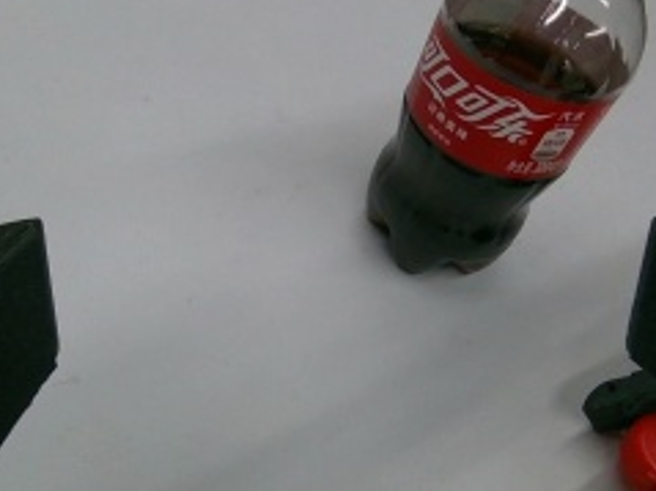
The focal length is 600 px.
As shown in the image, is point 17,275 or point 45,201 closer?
point 17,275

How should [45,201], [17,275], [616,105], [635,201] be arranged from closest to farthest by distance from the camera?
1. [17,275]
2. [45,201]
3. [635,201]
4. [616,105]

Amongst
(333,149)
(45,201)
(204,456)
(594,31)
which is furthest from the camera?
(333,149)

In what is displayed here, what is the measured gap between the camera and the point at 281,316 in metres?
0.22

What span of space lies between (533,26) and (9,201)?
0.20m

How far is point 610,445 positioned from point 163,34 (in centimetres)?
27.8

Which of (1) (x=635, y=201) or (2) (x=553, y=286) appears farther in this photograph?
(1) (x=635, y=201)

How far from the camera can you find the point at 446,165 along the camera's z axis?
7.93 inches

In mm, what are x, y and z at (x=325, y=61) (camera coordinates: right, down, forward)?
(-2, -100, 321)

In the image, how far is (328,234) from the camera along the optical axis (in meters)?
0.25

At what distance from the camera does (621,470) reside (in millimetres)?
206

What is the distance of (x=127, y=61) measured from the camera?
29.0cm

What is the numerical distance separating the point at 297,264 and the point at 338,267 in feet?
0.06

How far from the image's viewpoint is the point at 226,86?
0.964 ft

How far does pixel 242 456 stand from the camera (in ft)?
0.62

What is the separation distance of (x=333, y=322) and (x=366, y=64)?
165mm

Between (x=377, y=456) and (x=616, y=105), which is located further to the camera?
(x=616, y=105)

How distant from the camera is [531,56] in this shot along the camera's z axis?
0.17 meters

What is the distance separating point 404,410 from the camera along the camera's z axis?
0.695 ft

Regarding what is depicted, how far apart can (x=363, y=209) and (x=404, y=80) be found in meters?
0.10

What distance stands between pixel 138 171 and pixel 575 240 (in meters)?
0.20

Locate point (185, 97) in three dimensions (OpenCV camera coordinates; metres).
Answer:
(-0.069, -0.072, 0.283)

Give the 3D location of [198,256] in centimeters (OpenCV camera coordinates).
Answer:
(-5.1, 0.4, 23.2)
